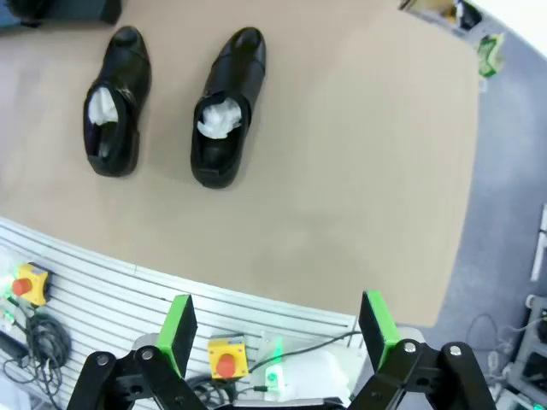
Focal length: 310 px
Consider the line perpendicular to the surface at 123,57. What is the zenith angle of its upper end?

29°

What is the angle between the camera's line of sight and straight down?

4°

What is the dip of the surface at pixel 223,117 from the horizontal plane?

25°

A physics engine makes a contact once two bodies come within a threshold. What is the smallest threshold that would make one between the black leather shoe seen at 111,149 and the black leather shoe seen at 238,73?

4 inches

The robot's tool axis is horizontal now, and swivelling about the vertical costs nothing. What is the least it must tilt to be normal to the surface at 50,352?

74°

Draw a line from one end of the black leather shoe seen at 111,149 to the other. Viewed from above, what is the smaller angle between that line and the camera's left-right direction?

89°

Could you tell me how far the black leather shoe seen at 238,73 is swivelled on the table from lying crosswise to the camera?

78°

